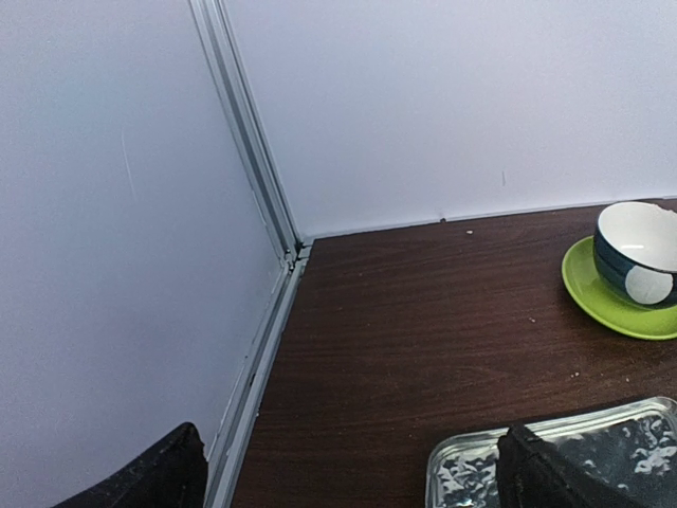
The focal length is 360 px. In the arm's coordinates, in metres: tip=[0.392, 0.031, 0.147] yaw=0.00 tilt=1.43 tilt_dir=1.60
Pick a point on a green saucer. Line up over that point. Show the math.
Green saucer: at (636, 322)
Where the gripper would land: below the picture
Offset right in the picture ≈ 0.222 m
Offset up in the picture ≈ 0.122 m
Picture right, in the arm's axes = (cos(yaw), sin(yaw)) = (cos(0.00), sin(0.00)) = (1.000, 0.000)
Picture up, in the arm's axes = (-sin(yaw), cos(yaw)) = (0.000, 1.000)
Move = offset right * picture right + offset up * picture up = 0.222 * (1.000, 0.000) + 0.122 * (0.000, 1.000) = (0.222, 0.122) m
Target = tip + move = (0.392, 0.031) + (0.222, 0.122) = (0.614, 0.153) m
Length of the move = sqrt(0.222^2 + 0.122^2) = 0.253 m
Lined up to begin with (within 0.02 m)? 0.253 >= 0.02, so no
